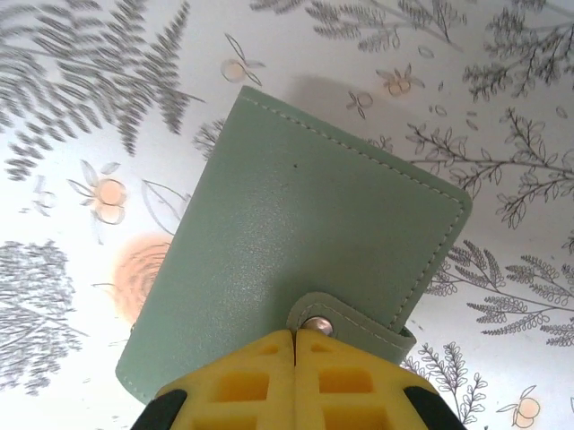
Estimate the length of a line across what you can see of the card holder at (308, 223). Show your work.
Physical size ≈ 7.6 cm
Edge pixels: (175, 235), (414, 341)
Size in the image = sqrt((414 - 175)^2 + (341 - 235)^2) = 261 px
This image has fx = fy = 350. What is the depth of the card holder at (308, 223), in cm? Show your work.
Distance from the camera = focal length * physical size / size in the image = 350 * 7.6 / 261 = 10.2 cm
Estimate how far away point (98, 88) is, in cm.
13.2
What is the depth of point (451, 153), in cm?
14.0
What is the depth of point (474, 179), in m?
0.14
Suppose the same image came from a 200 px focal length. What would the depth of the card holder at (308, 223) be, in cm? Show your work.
Distance from the camera = focal length * physical size / size in the image = 200 * 7.6 / 261 = 5.8 cm
